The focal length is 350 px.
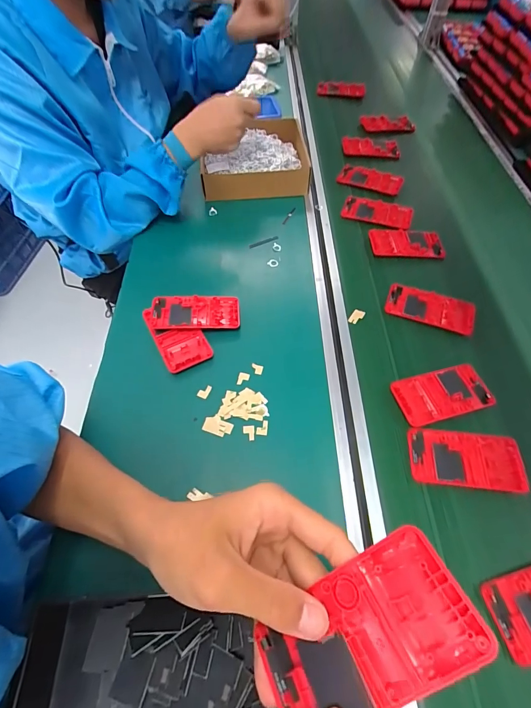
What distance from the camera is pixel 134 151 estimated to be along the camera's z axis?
0.661 meters

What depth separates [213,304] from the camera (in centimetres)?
51.1

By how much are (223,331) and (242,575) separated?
1.129ft

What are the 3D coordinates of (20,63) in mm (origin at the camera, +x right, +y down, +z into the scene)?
(-338, -401, 485)

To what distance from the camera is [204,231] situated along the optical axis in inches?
24.24

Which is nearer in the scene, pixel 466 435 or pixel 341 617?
pixel 341 617

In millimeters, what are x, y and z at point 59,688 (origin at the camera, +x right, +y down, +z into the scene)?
(-169, 275, 289)

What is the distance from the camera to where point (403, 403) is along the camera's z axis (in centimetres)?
43.1

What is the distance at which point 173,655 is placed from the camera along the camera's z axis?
0.286 meters

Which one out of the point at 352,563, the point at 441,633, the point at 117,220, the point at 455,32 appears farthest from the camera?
the point at 455,32

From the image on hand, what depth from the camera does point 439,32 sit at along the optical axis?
1.145 m

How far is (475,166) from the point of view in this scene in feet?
2.559

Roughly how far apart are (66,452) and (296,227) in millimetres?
492

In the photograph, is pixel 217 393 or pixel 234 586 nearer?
pixel 234 586

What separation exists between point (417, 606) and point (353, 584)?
0.033m

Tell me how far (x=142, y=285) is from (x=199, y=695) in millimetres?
508

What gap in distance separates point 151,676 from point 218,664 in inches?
2.17

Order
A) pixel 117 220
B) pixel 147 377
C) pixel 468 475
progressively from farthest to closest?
pixel 117 220 → pixel 147 377 → pixel 468 475

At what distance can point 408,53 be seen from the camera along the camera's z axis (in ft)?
5.028

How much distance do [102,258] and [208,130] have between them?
357 mm

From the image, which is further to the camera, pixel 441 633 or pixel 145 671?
pixel 145 671

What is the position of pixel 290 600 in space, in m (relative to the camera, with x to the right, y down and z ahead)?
(0.013, 0.134, 0.192)

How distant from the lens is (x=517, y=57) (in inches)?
30.83
